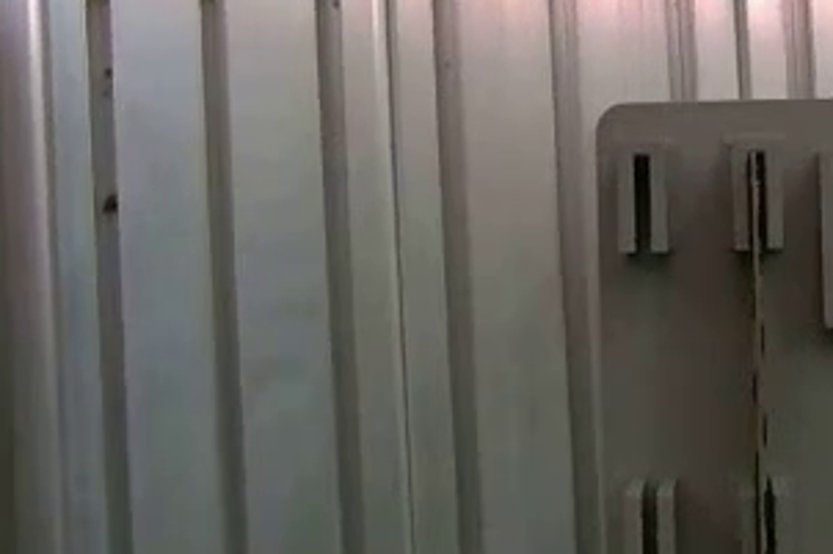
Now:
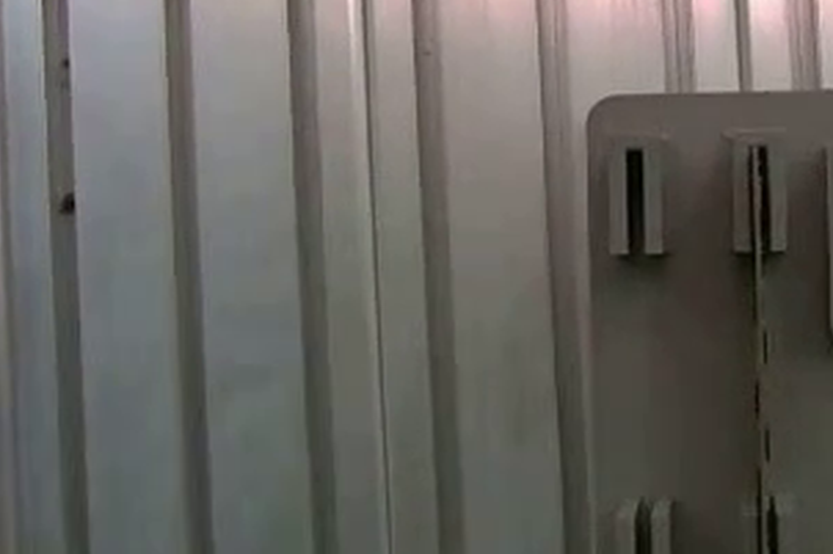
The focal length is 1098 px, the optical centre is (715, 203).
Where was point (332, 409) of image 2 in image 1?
[358, 397]
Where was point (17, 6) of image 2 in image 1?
[64, 20]
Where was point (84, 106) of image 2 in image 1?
[125, 113]
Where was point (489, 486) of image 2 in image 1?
[505, 469]
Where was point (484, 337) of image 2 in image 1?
[500, 330]
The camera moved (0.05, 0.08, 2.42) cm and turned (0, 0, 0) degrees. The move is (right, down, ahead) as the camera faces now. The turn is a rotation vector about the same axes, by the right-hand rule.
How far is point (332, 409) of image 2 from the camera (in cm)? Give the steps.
Match in image 1: (358, 397)
Lens distortion: small
With the camera's turn undone = (358, 397) rotated by (0, 0, 0) degrees = (358, 397)
Disparity in x = 358 - 332 = 26 px
Pixels from centre = 358 - 715 = -357 px
Depth = (focal length * move right - pixels from centre * move ahead) / disparity = (1098 * 0.05 - (-357) * 2.42) / 26 = (54.9 - (-863.94)) / 26 = 918.84 / 26 = 35.3 cm
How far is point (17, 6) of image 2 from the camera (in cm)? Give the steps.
Match in image 1: (64, 20)
Lens distortion: too large to triangulate
Depth by eye ≈ 34.8 cm
